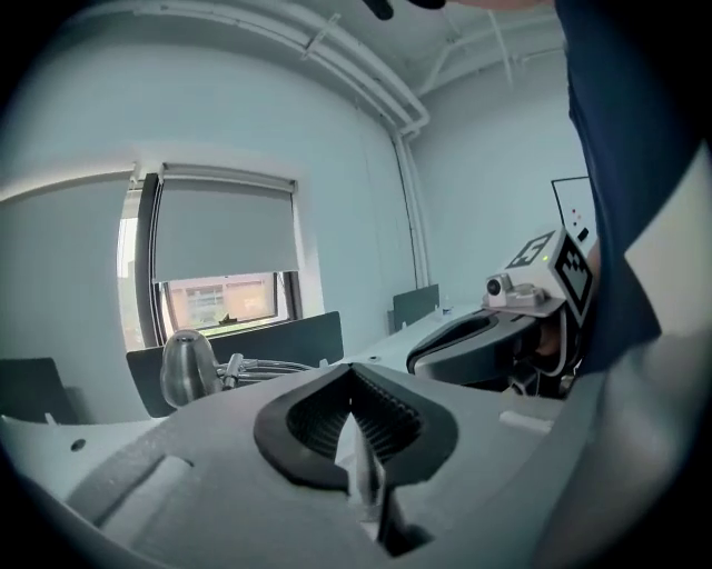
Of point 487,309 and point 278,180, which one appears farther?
point 278,180

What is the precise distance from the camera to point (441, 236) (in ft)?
5.24

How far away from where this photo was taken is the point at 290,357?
602 millimetres

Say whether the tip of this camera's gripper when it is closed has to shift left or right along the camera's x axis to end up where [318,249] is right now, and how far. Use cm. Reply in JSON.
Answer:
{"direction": "left", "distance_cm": 18.5}

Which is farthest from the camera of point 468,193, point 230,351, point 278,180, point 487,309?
point 468,193

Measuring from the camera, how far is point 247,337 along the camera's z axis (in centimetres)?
50.3

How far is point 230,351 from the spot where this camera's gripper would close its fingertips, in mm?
570

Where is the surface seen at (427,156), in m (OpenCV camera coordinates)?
(0.836, -1.452, 1.551)

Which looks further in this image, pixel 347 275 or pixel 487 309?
pixel 347 275

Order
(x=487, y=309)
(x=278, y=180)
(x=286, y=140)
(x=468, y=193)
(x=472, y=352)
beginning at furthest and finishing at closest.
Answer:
(x=468, y=193) > (x=278, y=180) > (x=286, y=140) > (x=487, y=309) > (x=472, y=352)

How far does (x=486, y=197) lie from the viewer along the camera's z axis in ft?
4.14

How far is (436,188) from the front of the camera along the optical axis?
1.56 metres

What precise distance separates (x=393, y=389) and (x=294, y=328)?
0.61 metres

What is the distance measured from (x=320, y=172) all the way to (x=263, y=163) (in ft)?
1.07

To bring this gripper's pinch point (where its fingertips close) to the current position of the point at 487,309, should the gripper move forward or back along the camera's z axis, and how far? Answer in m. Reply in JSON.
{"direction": "forward", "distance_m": 0.038}

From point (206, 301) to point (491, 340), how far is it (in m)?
1.24

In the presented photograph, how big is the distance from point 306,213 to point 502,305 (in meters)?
0.90

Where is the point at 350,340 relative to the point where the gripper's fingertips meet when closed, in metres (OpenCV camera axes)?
(-0.026, 0.271, 0.813)

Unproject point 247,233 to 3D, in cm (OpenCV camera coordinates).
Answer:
(-54.7, -25.6, 76.2)

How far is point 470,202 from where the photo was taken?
4.497ft

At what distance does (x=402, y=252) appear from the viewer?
1.42m

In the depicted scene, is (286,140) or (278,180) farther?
(278,180)

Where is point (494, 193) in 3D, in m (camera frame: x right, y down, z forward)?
(1.330, -0.852, 1.206)

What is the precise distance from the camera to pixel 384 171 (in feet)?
4.45

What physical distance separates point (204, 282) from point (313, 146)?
3.490 ft

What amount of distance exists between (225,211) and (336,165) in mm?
730

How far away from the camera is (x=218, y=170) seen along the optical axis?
0.62m
